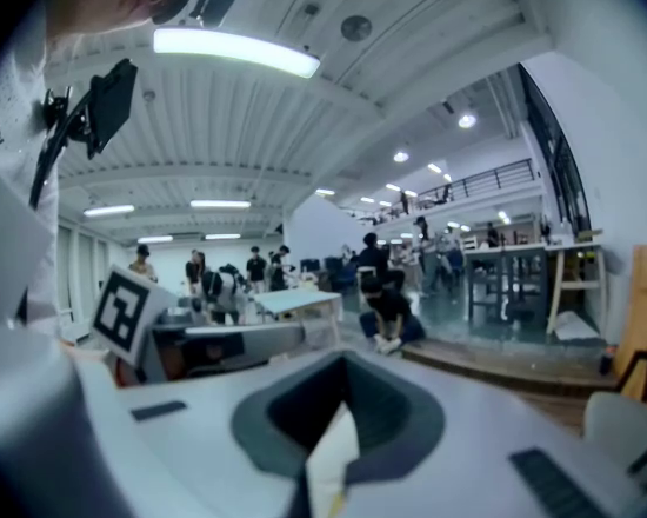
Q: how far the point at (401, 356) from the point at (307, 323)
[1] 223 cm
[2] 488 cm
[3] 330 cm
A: [1]
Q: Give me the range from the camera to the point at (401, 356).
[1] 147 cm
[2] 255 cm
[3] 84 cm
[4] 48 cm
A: [1]
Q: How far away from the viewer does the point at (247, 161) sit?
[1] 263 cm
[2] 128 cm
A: [1]
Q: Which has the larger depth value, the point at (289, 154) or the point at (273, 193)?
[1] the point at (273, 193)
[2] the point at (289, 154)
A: [1]
